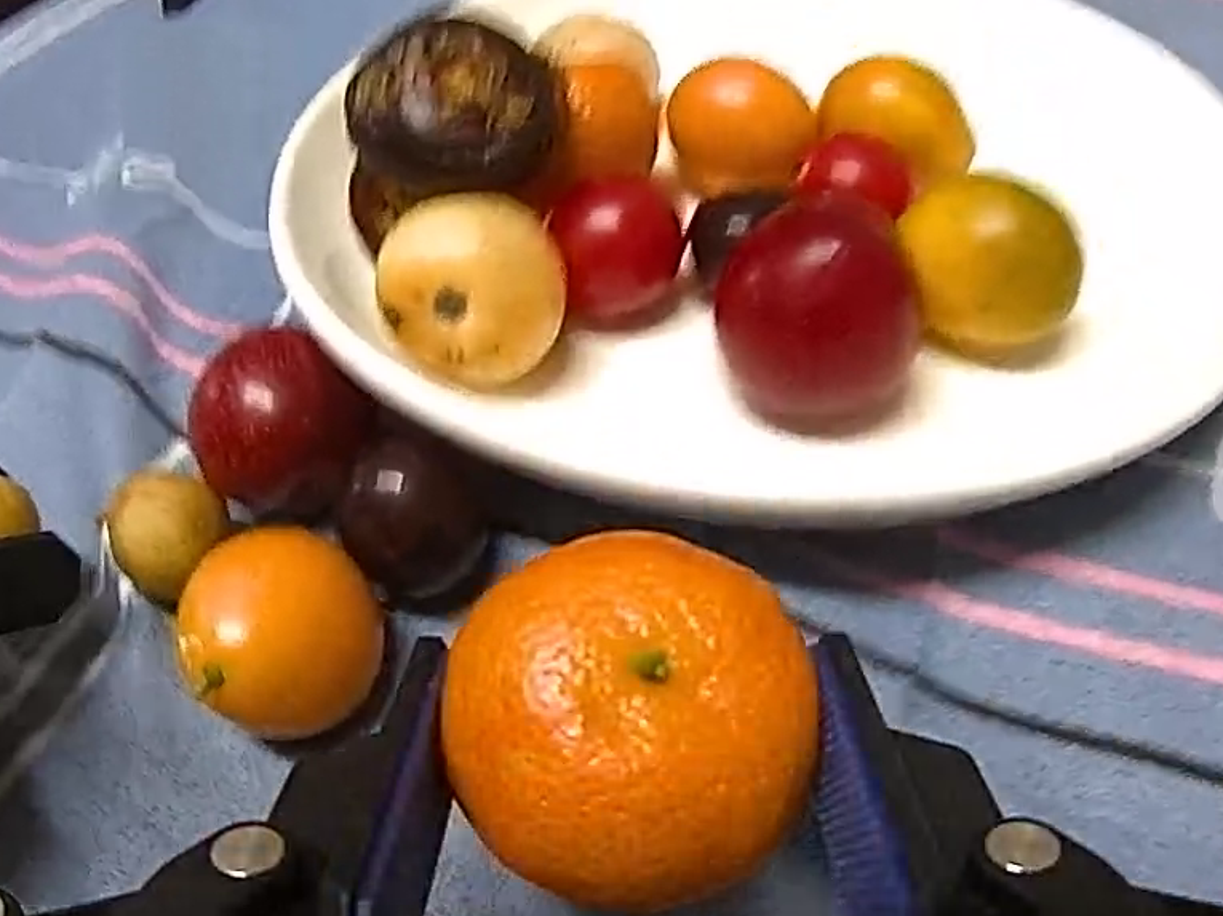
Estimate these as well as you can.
The big orange at (x=630, y=708) is roughly 4.1 cm across.
A straight line from the white plate at (x=1073, y=103) to the big orange at (x=630, y=708) would be 24.6 cm long.
Of the red tomato at (x=621, y=238) and the white plate, the lower depth value goes to the red tomato.
